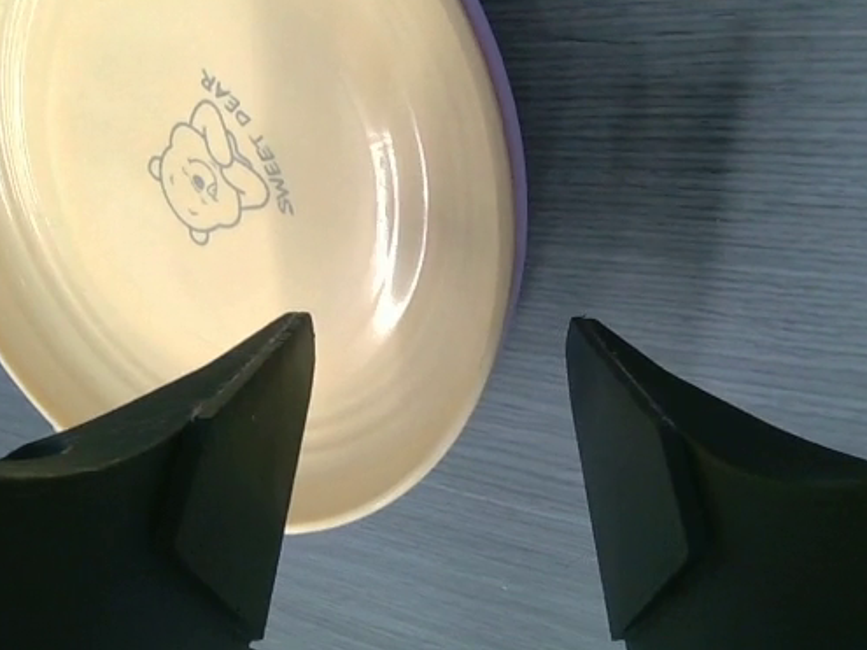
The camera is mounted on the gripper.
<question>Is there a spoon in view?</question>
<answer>No, there is no spoon in view.</answer>
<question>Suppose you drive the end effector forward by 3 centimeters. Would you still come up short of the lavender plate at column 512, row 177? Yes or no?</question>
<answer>No</answer>
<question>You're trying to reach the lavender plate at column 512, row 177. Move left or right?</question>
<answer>That's right.</answer>
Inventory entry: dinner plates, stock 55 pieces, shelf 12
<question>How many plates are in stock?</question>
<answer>There are 55 pieces in stock.</answer>
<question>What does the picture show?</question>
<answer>An open dark gripper is above a cream dish with a purple outside and a cartoon bear print, on a dark grey wood-grain surface.</answer>
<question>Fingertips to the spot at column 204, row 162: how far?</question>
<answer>Around 9 centimeters, I'd say.</answer>
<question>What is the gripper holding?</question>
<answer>Nothing, its jaws are open</answer>
